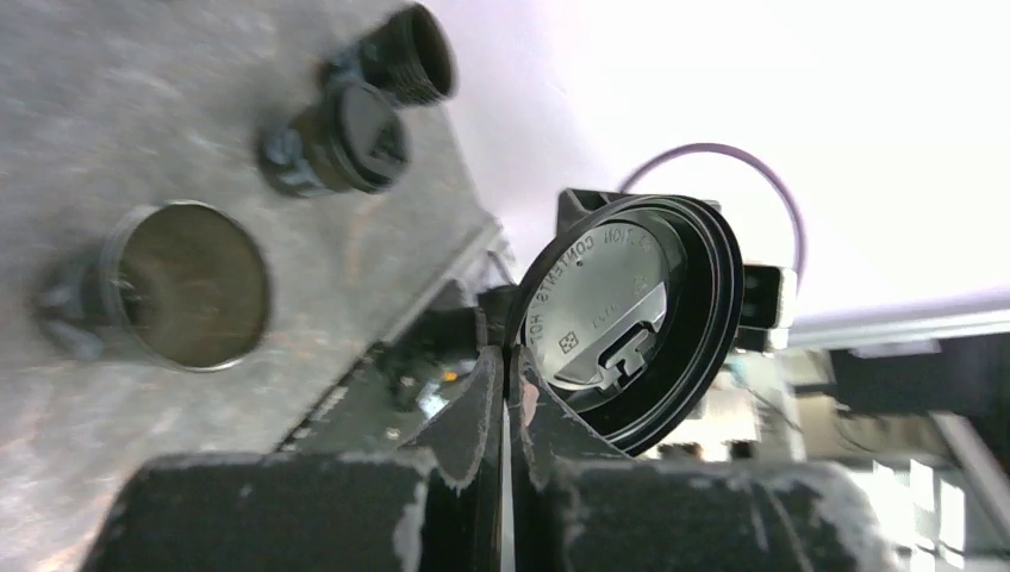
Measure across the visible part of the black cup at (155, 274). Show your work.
True span ≈ 7.7 cm
Edge pixels: (147, 360), (163, 205)
Span in the image = √((163 − 147)² + (360 − 205)²) = 156 px
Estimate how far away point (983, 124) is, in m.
0.623
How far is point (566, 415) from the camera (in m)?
0.091
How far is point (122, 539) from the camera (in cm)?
3.1
